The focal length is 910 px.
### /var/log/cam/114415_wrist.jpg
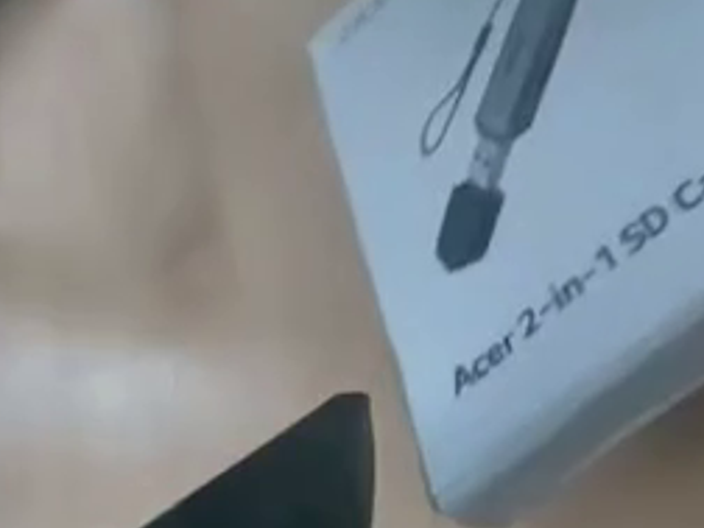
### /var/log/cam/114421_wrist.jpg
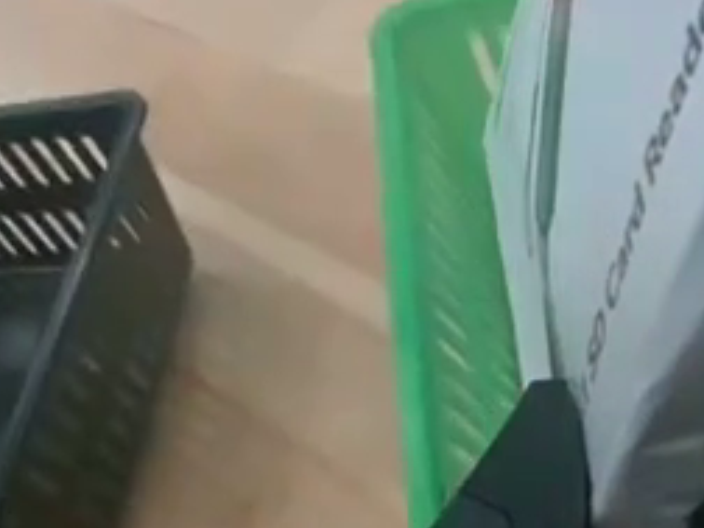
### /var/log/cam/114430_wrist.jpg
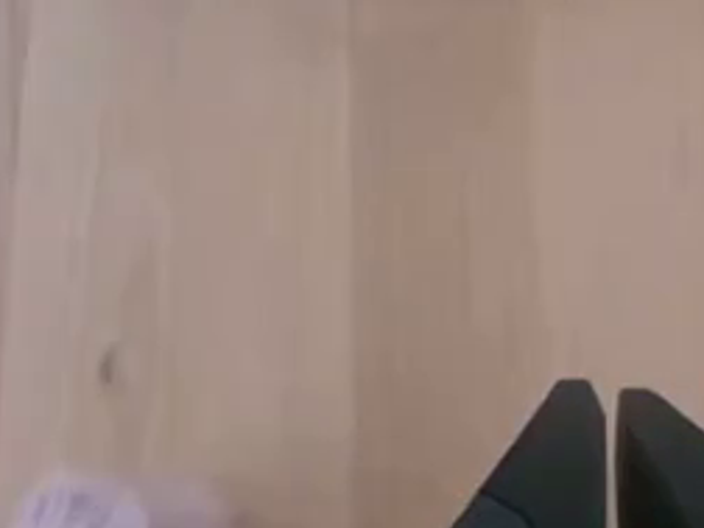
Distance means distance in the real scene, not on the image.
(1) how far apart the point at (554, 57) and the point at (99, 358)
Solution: roughly 0.140 metres
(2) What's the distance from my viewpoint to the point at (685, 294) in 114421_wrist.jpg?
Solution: roughly 0.070 metres
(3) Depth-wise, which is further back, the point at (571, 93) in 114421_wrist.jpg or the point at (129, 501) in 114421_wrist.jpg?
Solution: the point at (129, 501) in 114421_wrist.jpg
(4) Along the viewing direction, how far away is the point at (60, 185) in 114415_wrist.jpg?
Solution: roughly 0.294 metres
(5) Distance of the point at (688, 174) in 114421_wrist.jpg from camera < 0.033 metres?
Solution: no
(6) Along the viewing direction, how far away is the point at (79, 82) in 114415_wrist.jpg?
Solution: roughly 0.309 metres
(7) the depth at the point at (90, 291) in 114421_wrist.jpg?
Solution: roughly 0.220 metres
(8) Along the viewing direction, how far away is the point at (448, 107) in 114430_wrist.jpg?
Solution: roughly 0.237 metres
